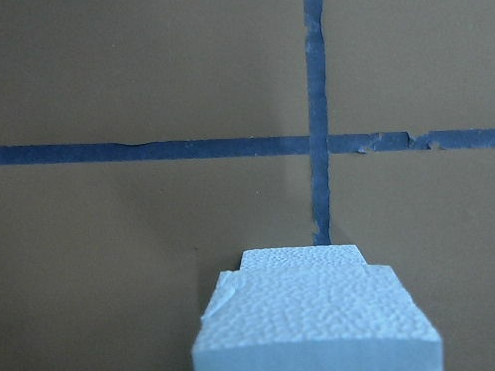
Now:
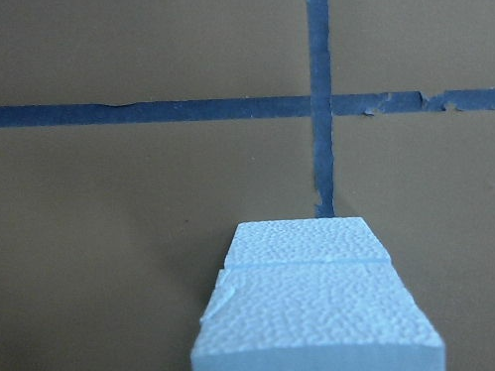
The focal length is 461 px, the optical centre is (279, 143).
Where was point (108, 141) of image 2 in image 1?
[125, 176]
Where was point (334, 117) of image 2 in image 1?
[331, 155]
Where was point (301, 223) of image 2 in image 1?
[300, 251]
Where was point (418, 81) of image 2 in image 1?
[405, 123]
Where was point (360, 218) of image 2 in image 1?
[354, 246]
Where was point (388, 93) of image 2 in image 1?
[379, 133]
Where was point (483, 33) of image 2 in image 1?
[464, 80]
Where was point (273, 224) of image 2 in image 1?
[275, 252]
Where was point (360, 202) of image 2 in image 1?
[354, 231]
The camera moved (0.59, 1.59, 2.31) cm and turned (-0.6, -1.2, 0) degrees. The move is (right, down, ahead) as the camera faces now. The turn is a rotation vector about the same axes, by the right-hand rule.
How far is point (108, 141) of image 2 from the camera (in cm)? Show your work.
Same point in image 1: (125, 176)
Lens distortion: small
Without the rotation = (125, 176) rotated by (0.6, 1.2, 0) degrees = (136, 171)
Shift in y = 171 - 141 = 30 px
Pixels from centre = 171 - 143 = 28 px
Depth = (focal length * move down - pixels from centre * move ahead) / shift = (461 * 1.59 - 28 * 2.31) / 30 = (732.99 - 64.68) / 30 = 668.31 / 30 = 22.3 cm
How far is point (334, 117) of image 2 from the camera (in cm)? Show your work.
Same point in image 1: (331, 155)
Lens distortion: small
Without the rotation = (331, 155) rotated by (0.6, 1.2, 0) degrees = (341, 150)
Shift in y = 150 - 117 = 33 px
Pixels from centre = 150 - 143 = 7 px
Depth = (focal length * move down - pixels from centre * move ahead) / shift = (461 * 1.59 - 7 * 2.31) / 33 = (732.99 - 16.17) / 33 = 716.82 / 33 = 21.7 cm
